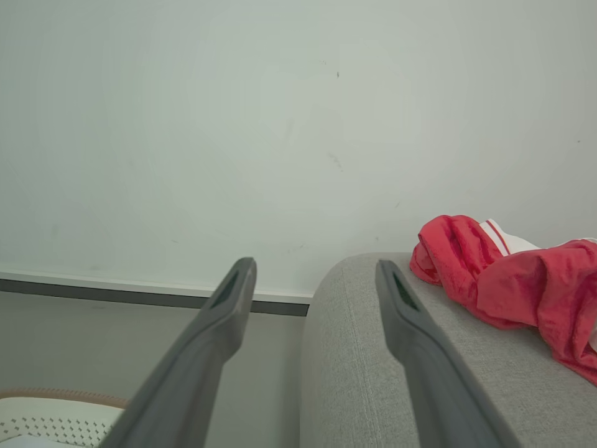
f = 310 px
Query: Of the seat @ <357, 373> and the spot at pixel <402, 34>, is the latter farther from the camera?
A. No
B. Yes
Result: B. Yes
Query: Range to the spot at pixel <29, 330>?
A. 103.4 cm
B. 69.9 cm
C. 47.3 cm
D. 152.8 cm
Result: B. 69.9 cm
Query: distance the spot at pixel <503, 69> and the seat @ <357, 373>
A. 12.8 cm
B. 37.6 cm
C. 64.4 cm
D. 22.0 cm
Result: C. 64.4 cm
Query: Give the depth of the spot at pixel <99, 297> relative to the camera.
A. 168.1 cm
B. 350.6 cm
C. 80.6 cm
Result: C. 80.6 cm
